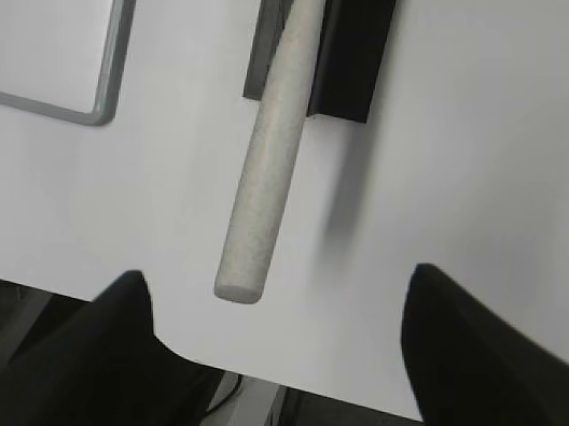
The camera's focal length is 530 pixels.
Q1. Find the distance between the point at (38, 192) and the camera. Give it in centimetres.
A1. 35.1 centimeters.

Q2. Pick the nearer of the point at (542, 65) and the point at (37, 399).
A2. The point at (37, 399).

Q3. i need the depth for the point at (207, 168)
Give it in centimetres.
A3. 33.7 centimeters.

Q4. Depth reading at the point at (487, 332) in centimetres?
A4. 8.9 centimeters.

Q5. Next: depth of the point at (229, 345) minus depth of the point at (79, 396). Give it in centimetres.
A5. 28.3 centimeters.

